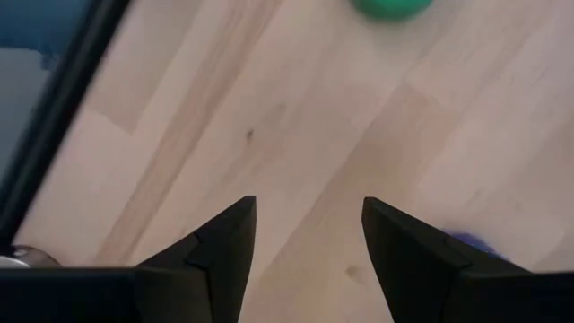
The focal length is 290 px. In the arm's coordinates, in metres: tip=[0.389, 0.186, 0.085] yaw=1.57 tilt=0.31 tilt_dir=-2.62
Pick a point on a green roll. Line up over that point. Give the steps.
Green roll: pixel (395, 13)
Where the gripper would land: (322, 177)
Error right in the picture ≈ 0.040 m
Error up in the picture ≈ 0.098 m
Picture right, in the arm's axes = (cos(yaw), sin(yaw)) = (cos(1.57), sin(1.57)) = (0.001, 1.000)
Picture up, in the arm's axes = (-sin(yaw), cos(yaw)) = (-1.000, 0.001)
Move = error right · picture right + error up · picture up = 0.040 · (0.001, 1.000) + 0.098 · (-1.000, 0.001) = (-0.098, 0.040) m
New position = tip + move = (0.389, 0.186) + (-0.098, 0.040) = (0.291, 0.226) m
Distance to move = √((-0.098)² + 0.040²) = 0.106 m
Lined up already (within 0.02 m)? 0.106 ≥ 0.02, so no
